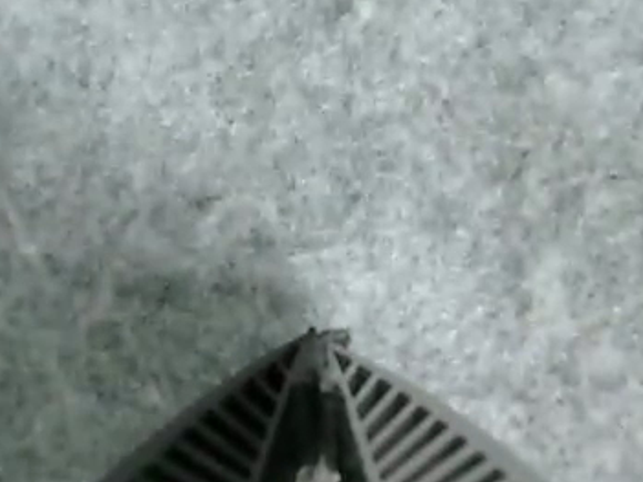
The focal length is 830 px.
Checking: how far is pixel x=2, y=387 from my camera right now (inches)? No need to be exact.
The camera is 6 in from pixel x=2, y=387.
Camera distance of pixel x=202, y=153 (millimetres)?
Depth: 141 mm.
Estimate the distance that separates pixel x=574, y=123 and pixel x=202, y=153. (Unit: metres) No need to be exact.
~0.06 m
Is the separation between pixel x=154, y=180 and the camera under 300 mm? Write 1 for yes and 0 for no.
1
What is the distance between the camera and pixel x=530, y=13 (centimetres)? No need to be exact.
It's about 14 cm away.
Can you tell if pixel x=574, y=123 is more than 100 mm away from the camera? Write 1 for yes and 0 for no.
1
